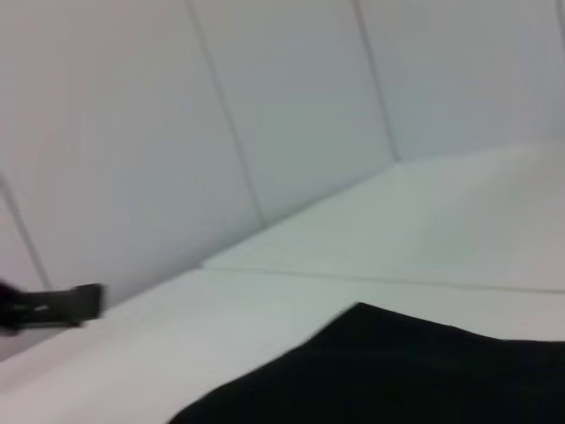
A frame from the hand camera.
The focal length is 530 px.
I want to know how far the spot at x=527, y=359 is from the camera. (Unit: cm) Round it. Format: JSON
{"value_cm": 36}
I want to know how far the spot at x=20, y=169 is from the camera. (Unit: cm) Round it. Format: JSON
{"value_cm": 78}
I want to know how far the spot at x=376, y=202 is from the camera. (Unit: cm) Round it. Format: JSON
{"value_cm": 96}
